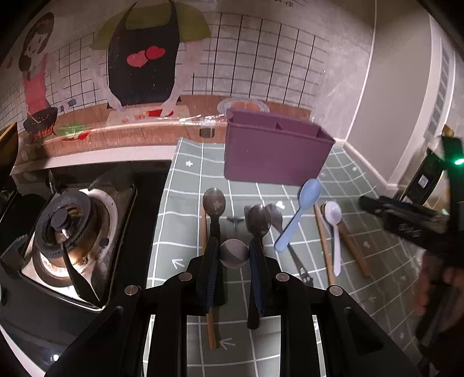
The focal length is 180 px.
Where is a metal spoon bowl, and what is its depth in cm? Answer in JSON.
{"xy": [234, 253], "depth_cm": 11.4}
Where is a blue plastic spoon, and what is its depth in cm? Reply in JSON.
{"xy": [299, 215], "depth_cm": 26.7}
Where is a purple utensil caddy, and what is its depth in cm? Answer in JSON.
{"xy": [275, 151], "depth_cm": 26.9}
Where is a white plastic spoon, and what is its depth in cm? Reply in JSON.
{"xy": [334, 232], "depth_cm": 23.9}
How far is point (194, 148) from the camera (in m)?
0.364
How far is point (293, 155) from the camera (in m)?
0.277
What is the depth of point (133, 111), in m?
0.327
